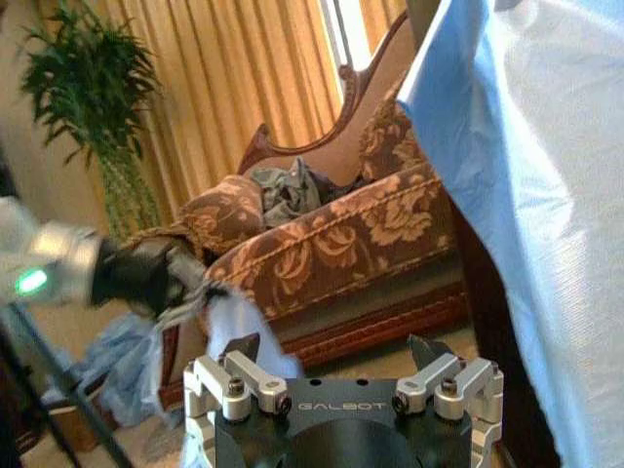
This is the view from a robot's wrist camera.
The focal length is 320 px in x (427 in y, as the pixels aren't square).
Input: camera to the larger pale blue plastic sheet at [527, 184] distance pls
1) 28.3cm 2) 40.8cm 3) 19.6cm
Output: 3
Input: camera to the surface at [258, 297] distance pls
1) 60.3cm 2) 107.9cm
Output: 2
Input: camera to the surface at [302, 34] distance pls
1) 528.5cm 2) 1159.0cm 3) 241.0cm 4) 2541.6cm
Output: 3
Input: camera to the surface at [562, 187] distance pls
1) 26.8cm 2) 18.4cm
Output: 2
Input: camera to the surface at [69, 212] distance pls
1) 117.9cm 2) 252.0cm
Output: 2
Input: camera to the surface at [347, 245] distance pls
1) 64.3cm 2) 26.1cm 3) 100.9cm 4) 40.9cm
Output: 3
